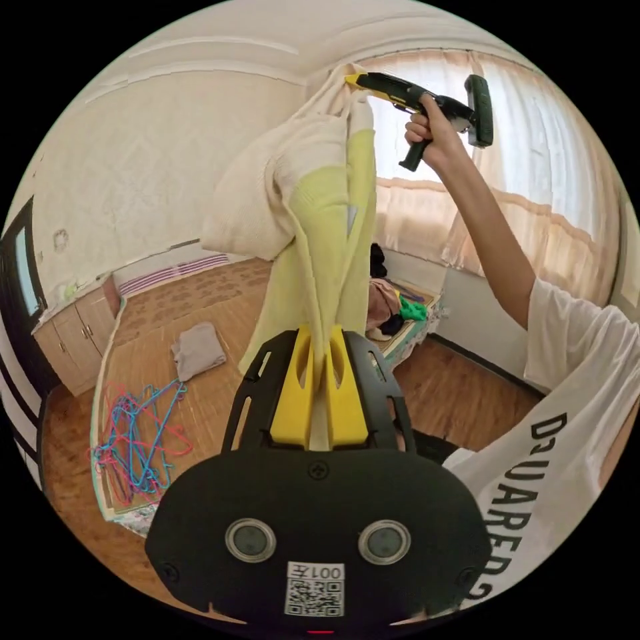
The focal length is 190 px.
viewer distance to the spot at 222,290: 1.4 m
3D dist the spot at 435,409 to the spot at 412,195: 1.7 m
lens-to-spot at 445,417 distance: 1.1 m
depth to the spot at 435,409: 1.2 m
depth gap the spot at 207,197 vs the spot at 463,402: 0.2 m
